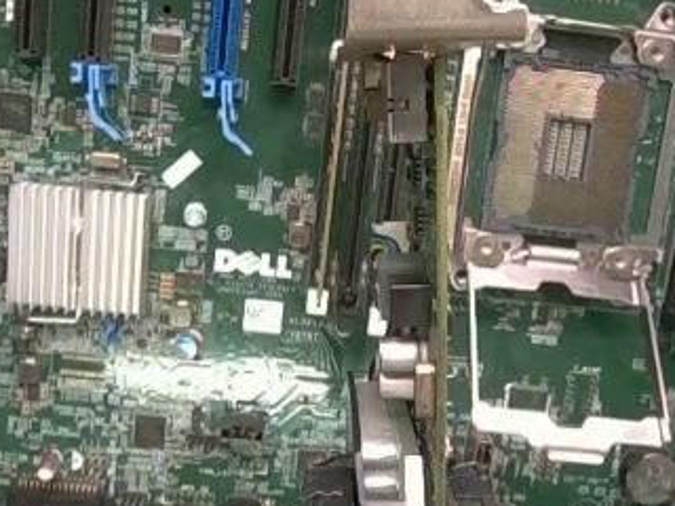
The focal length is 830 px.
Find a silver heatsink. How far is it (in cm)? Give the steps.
Location: (76, 237)
Edge pixels: (9, 247), (146, 253)
Apparent size = sqrt((146 - 9)^2 + (253 - 247)^2) = 137 px
Real size: about 4.5 cm
Depth = focal length * real size / apparent size = 830 * 4.5 / 137 = 27.3 cm
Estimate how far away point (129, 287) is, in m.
0.28
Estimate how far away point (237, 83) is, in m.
0.26
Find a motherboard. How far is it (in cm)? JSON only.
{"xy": [207, 211], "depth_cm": 27.9}
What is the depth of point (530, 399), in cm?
29.6
